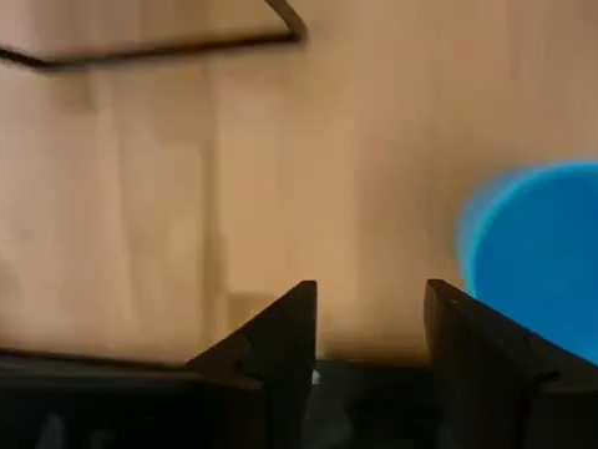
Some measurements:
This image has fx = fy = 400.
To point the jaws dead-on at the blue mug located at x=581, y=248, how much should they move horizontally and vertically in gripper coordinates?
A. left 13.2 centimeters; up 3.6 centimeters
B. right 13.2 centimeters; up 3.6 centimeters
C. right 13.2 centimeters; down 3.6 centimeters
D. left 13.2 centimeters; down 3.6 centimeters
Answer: C. right 13.2 centimeters; down 3.6 centimeters
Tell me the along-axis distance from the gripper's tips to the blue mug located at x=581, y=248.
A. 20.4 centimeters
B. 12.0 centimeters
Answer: B. 12.0 centimeters
